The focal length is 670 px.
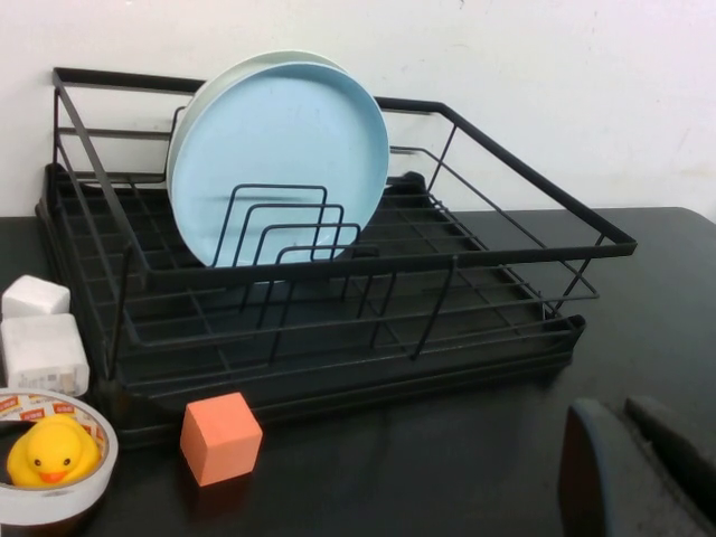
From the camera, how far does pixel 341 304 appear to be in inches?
23.93

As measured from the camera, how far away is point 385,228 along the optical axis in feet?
2.480

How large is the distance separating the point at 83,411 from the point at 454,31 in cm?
54.4

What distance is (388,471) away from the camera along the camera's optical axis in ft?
1.529

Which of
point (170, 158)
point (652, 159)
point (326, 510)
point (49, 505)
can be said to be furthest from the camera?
point (652, 159)

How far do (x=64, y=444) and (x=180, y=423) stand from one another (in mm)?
79

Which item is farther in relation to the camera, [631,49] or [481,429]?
[631,49]

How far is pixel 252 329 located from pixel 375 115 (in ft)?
0.688

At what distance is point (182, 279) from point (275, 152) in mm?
234

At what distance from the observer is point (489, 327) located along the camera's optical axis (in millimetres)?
644

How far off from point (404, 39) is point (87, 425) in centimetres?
50.1

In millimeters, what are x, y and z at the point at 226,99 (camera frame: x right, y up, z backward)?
(-97, 137, -518)

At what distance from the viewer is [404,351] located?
0.571 m

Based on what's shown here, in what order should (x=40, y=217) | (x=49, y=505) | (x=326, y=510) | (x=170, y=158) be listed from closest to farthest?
(x=49, y=505), (x=326, y=510), (x=170, y=158), (x=40, y=217)

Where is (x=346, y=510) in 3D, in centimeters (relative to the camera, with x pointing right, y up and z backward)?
(-0.5, -14.8, -43.0)

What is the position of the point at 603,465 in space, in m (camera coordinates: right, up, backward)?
(0.032, -0.024, -0.088)

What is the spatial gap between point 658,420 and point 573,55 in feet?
2.691

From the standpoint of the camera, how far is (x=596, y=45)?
33.07 inches

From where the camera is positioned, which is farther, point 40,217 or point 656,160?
point 656,160

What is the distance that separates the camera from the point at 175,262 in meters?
0.564

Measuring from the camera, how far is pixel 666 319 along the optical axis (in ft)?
2.531

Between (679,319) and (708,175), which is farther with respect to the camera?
(708,175)

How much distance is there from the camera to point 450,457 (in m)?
0.494
